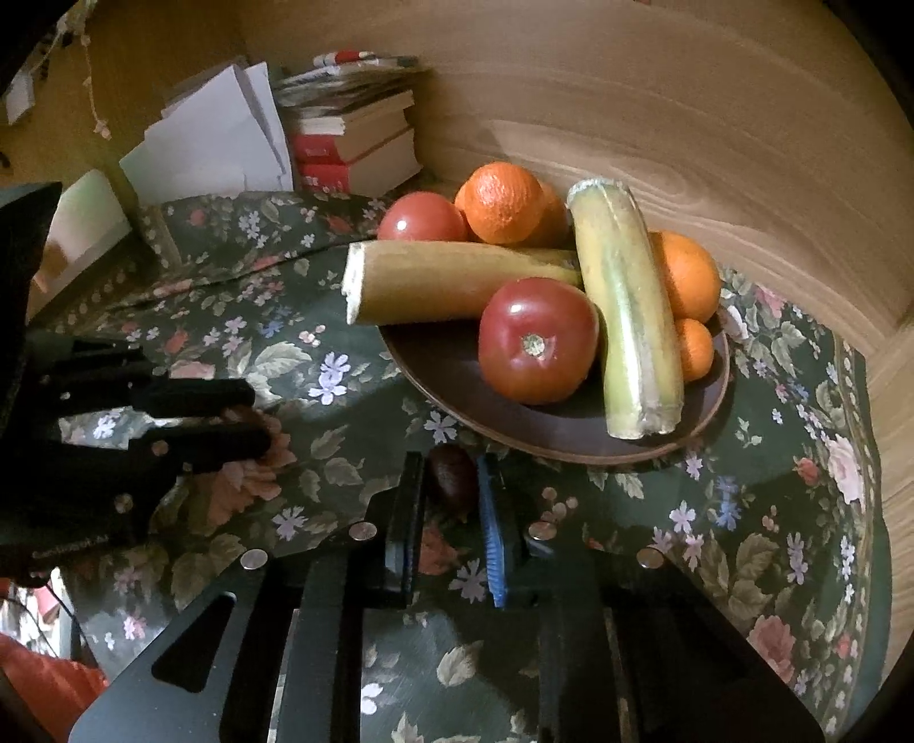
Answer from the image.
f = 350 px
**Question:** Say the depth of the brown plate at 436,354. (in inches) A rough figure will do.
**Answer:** 6

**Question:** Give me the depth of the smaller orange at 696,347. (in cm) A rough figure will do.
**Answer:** 13

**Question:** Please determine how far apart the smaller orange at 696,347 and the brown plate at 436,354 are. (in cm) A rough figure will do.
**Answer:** 12

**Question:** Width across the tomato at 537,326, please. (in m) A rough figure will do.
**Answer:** 0.04

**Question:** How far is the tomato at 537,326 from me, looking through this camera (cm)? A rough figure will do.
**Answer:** 12

